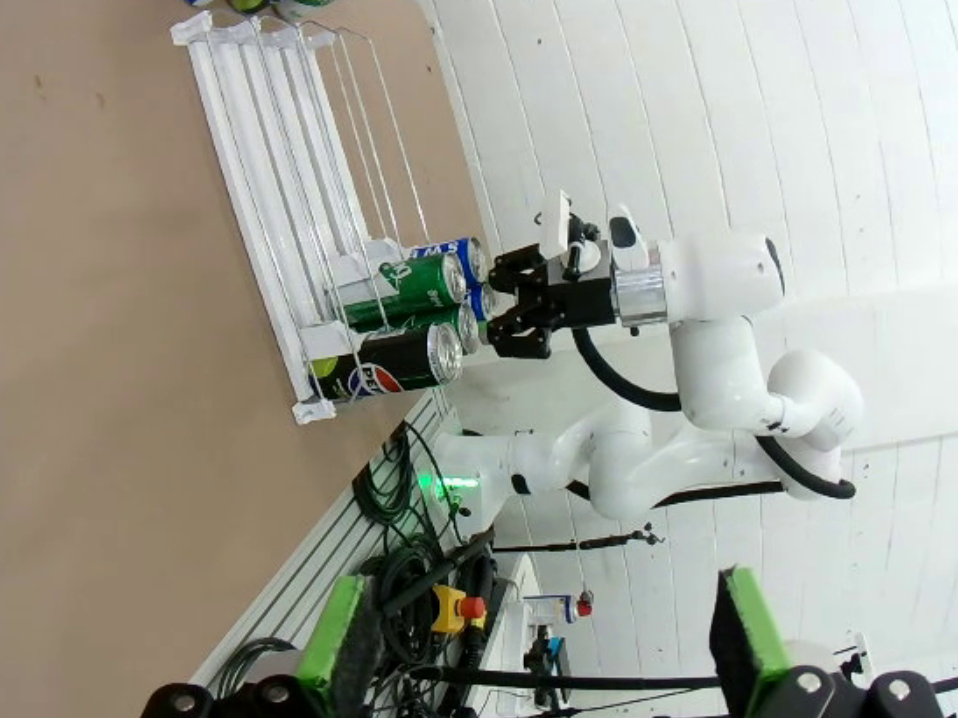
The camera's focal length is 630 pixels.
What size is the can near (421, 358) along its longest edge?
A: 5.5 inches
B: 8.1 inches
A

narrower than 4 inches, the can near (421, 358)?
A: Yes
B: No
A

